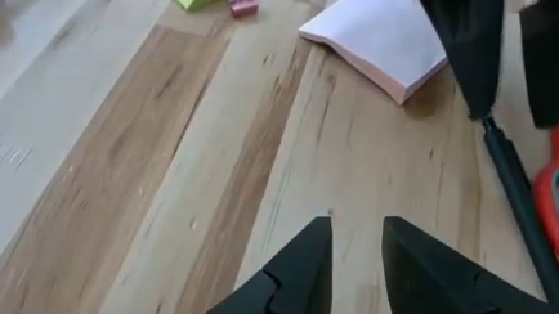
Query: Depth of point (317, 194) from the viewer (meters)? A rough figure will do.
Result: 0.19
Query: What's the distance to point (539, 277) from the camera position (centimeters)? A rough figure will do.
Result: 17
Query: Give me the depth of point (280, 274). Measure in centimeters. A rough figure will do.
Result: 7
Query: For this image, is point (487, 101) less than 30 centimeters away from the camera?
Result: yes
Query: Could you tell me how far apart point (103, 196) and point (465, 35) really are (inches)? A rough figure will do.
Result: 7
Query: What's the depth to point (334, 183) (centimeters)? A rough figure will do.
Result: 19
